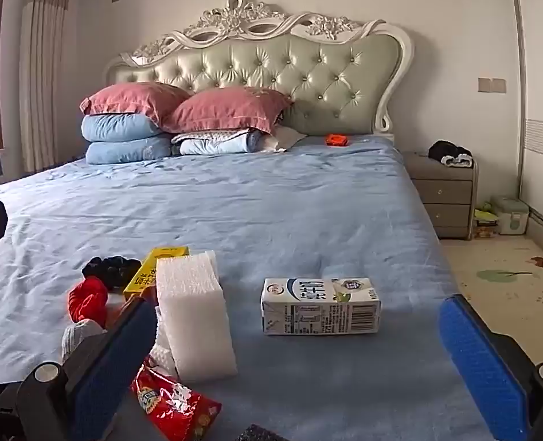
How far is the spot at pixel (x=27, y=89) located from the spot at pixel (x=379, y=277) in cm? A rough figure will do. 249 centimeters
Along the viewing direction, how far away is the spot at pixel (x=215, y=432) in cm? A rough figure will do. 21 centimeters
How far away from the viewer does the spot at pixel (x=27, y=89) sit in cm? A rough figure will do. 186 centimeters
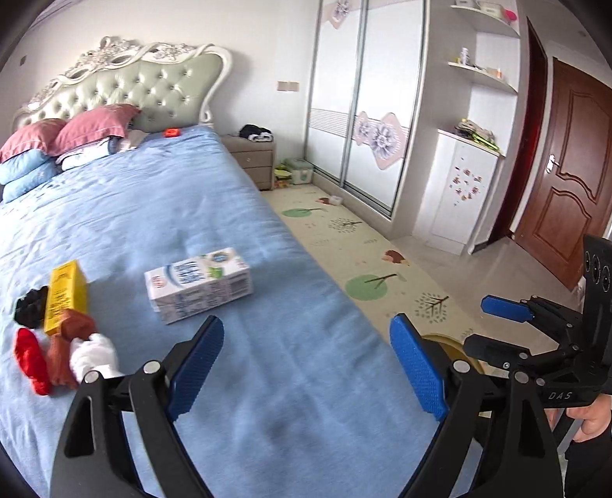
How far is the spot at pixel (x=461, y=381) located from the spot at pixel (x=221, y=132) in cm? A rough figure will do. 212 centimeters
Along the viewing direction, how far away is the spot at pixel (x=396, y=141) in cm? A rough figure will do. 124 centimeters
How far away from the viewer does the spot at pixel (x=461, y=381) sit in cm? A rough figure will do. 6 centimeters
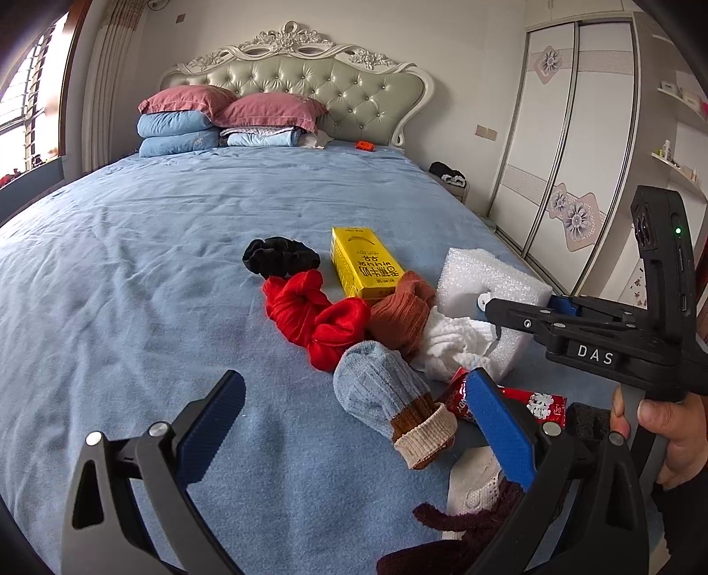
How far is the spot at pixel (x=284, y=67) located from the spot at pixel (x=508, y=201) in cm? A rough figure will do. 194 centimeters
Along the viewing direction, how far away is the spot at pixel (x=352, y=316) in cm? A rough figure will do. 18 centimeters
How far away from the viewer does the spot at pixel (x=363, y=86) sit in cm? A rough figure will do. 145 centimeters
